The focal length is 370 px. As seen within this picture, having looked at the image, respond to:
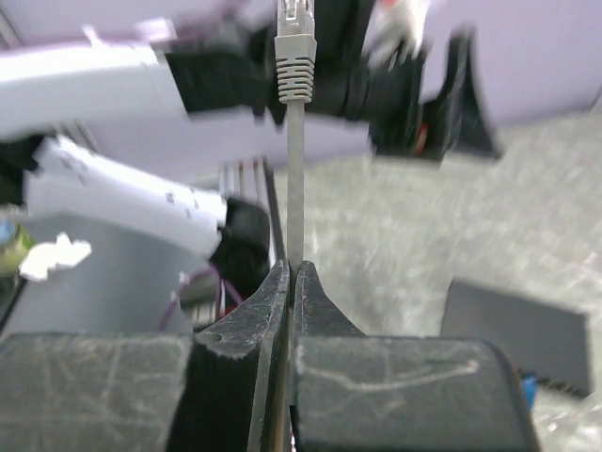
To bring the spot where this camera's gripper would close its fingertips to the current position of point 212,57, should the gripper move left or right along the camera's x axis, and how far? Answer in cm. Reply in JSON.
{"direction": "left", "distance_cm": 6.6}

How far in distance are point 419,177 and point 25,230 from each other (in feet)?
2.422

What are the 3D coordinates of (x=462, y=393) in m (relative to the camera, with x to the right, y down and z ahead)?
(0.013, 0.014, 0.031)

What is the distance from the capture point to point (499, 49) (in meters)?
0.667

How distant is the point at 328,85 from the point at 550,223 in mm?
464

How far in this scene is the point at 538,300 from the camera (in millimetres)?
460

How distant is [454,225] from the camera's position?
58.9 centimetres

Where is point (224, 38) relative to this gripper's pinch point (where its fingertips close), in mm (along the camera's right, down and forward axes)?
(-58, -160, 131)

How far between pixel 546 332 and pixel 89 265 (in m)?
0.671

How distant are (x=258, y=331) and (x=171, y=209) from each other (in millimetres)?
358

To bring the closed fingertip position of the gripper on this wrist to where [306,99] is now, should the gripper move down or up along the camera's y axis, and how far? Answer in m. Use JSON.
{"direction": "up", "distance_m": 0.064}

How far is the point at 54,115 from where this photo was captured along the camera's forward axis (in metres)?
0.303

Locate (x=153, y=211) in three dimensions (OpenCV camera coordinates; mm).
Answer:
(-168, -14, 401)

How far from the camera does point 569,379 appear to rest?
396mm

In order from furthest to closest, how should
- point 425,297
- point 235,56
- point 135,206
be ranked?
point 425,297 > point 135,206 > point 235,56

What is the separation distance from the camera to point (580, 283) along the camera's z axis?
497 mm

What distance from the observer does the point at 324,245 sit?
0.593m

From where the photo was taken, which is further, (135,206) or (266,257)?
(266,257)

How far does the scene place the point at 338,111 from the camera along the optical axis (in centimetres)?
31.7

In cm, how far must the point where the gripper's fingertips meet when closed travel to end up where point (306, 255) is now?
43.4

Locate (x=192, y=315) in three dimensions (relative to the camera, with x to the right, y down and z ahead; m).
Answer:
(-0.164, 0.130, 0.522)

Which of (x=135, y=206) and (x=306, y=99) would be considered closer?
(x=306, y=99)

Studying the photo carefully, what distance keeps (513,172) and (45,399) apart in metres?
0.742

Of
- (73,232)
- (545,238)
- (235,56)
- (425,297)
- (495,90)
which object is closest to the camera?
(235,56)

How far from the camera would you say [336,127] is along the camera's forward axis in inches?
28.50

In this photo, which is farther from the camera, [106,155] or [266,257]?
[106,155]

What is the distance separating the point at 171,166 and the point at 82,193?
373 mm
